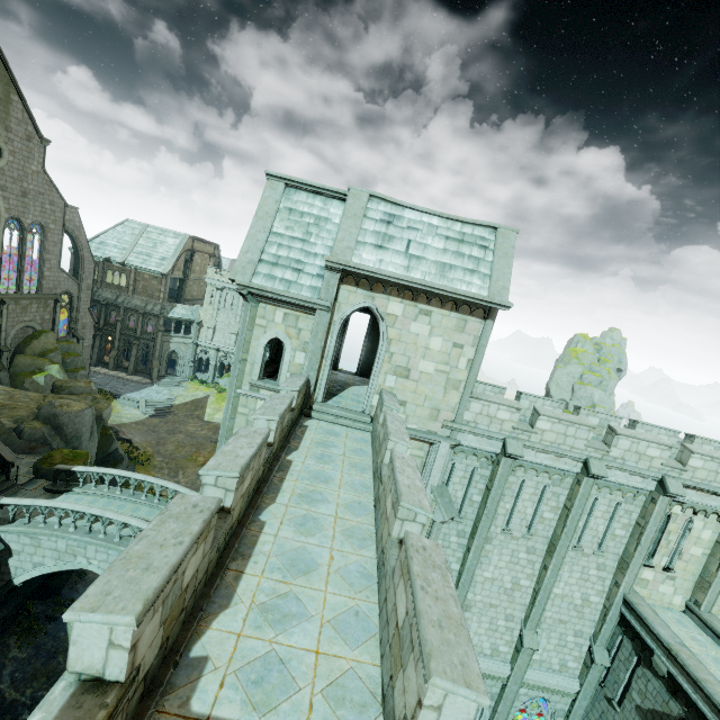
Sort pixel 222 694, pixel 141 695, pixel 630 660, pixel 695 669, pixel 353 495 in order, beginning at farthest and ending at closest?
pixel 630 660, pixel 695 669, pixel 353 495, pixel 222 694, pixel 141 695

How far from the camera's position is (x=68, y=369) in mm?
36938

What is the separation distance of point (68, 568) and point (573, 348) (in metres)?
61.2

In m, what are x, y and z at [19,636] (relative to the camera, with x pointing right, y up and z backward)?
(-16.22, -13.16, -17.16)

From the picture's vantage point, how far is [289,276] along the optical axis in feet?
44.3

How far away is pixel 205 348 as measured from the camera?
5297 cm

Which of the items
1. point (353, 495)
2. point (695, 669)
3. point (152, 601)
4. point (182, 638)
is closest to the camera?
point (152, 601)

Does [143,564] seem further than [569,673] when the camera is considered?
No

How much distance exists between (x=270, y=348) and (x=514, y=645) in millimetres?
17682

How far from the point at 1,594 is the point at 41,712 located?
20407mm

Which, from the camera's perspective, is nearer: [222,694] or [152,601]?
[152,601]

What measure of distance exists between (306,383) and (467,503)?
8.59 meters

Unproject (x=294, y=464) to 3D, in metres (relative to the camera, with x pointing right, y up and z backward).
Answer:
(-1.84, -2.90, -10.04)

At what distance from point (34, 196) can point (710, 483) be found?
51.6 metres

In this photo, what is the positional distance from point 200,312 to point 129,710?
54.1m

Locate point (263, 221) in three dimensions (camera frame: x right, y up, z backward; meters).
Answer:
(-3.75, 5.42, -14.04)

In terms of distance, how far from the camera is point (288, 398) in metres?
10.4

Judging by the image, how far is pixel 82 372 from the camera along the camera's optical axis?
124ft

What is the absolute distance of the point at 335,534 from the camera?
759 cm

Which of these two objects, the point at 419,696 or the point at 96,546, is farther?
the point at 96,546

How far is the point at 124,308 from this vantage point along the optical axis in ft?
159

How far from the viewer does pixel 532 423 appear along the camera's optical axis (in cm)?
1462

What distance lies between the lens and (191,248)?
53.3 metres
